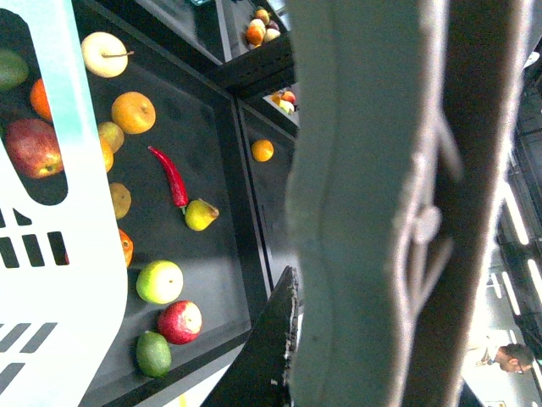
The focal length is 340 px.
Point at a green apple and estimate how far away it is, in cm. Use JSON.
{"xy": [159, 282], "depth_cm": 60.0}
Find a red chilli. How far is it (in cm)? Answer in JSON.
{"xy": [171, 177], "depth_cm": 75.5}
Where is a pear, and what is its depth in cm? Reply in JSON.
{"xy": [201, 214], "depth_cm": 76.3}
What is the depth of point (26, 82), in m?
0.529
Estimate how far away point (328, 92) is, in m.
0.075
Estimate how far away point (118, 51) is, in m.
0.627
